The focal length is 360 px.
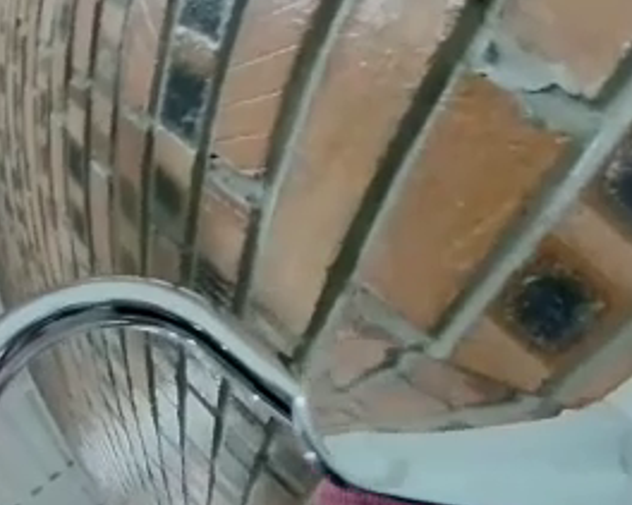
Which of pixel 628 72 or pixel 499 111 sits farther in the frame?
pixel 499 111

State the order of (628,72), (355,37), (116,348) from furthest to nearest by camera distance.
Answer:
(116,348)
(355,37)
(628,72)

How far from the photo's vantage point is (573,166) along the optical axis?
0.113 meters

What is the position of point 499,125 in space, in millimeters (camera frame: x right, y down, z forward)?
(66, -51, 128)

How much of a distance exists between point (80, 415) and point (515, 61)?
1.382m

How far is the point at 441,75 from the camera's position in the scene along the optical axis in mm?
138

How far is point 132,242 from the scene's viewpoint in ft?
1.123

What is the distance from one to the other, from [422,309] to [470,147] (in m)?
0.078

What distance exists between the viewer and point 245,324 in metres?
0.264

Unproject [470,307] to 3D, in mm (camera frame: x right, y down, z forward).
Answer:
(70, 23, 154)

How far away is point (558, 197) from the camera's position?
11.9 centimetres

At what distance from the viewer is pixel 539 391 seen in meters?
0.139

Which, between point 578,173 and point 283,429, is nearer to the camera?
point 578,173

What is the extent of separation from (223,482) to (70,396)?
2.860 feet

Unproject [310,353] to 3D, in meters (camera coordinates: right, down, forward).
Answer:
(-0.005, 0.064, 0.228)

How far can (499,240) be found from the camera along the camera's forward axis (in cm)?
13.9

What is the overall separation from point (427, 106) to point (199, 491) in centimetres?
63.3

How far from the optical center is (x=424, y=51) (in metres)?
0.139

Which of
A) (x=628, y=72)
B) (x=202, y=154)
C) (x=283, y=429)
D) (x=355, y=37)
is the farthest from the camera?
(x=283, y=429)

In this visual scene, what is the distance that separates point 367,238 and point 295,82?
3.33 inches

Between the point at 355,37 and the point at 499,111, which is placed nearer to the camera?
the point at 499,111

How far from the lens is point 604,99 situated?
102mm
